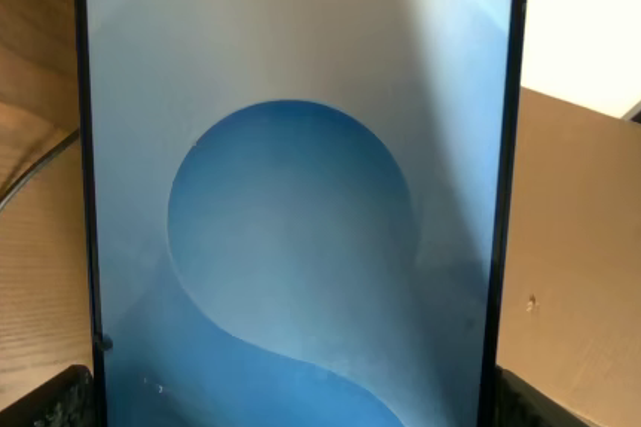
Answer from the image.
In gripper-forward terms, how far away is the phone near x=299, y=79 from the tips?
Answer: 1.5 centimetres.
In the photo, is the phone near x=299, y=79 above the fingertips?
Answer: Yes.
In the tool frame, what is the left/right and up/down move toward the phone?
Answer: 0.2 centimetres right, 5.8 centimetres up.
